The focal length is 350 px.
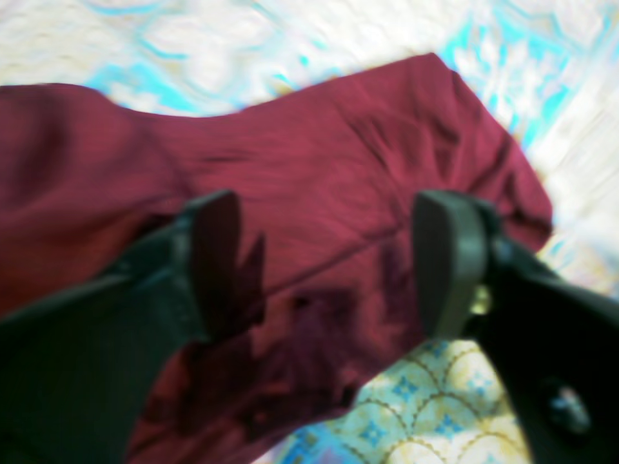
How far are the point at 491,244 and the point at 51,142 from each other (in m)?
0.282

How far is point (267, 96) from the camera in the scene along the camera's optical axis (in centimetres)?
24.0

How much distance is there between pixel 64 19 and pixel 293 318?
0.276m

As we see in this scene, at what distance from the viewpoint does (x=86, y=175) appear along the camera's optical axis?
0.238 m

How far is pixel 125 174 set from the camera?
0.238m

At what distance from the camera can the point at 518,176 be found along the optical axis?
0.205 metres

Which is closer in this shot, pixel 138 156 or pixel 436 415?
pixel 436 415

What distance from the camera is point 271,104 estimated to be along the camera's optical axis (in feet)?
0.784

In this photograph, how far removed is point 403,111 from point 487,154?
2.36 inches

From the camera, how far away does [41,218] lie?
0.754ft

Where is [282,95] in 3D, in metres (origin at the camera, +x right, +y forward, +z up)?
(-0.018, 0.239, 0.092)

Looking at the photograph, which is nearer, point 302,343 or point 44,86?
point 302,343

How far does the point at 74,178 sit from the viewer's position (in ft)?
0.779

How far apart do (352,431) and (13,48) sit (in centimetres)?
35.2

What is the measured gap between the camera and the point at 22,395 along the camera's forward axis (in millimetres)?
54

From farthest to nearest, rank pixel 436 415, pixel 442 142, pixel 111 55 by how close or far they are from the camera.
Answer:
pixel 111 55
pixel 442 142
pixel 436 415

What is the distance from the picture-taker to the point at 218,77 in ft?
0.810

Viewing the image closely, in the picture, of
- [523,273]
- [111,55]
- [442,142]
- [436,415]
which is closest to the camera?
[523,273]

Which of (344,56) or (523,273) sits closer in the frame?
(523,273)

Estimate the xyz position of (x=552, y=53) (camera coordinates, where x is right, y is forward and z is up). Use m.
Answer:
(0.162, 0.220, 0.119)

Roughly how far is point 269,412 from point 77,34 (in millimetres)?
293

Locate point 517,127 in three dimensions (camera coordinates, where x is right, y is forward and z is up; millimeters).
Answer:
(133, 213, 67)

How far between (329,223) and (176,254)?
0.141m
